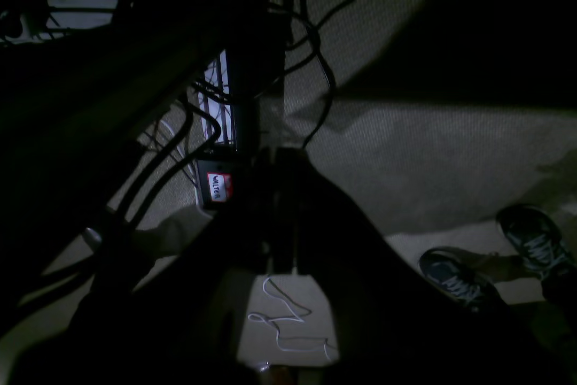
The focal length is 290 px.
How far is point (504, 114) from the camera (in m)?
0.582
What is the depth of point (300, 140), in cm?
62.2
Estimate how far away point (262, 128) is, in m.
0.605
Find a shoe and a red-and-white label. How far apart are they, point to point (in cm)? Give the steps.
Shoe: pixel (527, 226), depth ≈ 69.3 cm
Red-and-white label: pixel (218, 179), depth ≈ 60.3 cm
Gap across the image ≈ 72.1 cm
Depth gap = 69.3 − 60.3 = 9.0 cm
Distance = √(gap across the image² + depth gap²) = √(72.1² + 9.0²) = 72.7 cm
